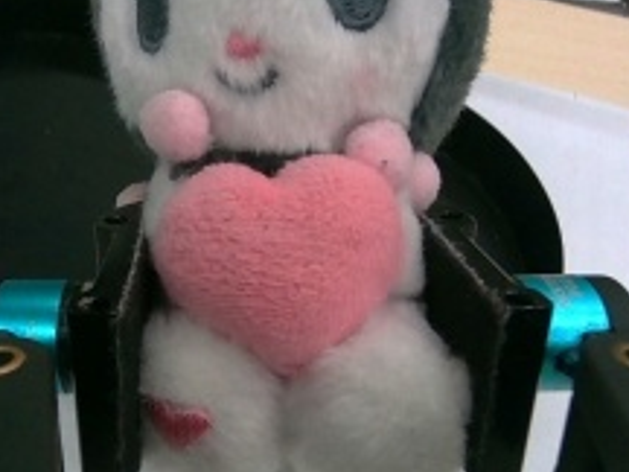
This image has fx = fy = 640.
[INFO] the small plush toy at (272, 155) depth from viewpoint: 8 cm
[INFO] the point at (179, 429) distance from viewpoint: 8 cm
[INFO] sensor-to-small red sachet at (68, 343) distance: not found
[INFO] Distance (the point at (432, 45), the point at (184, 386)): 5 cm
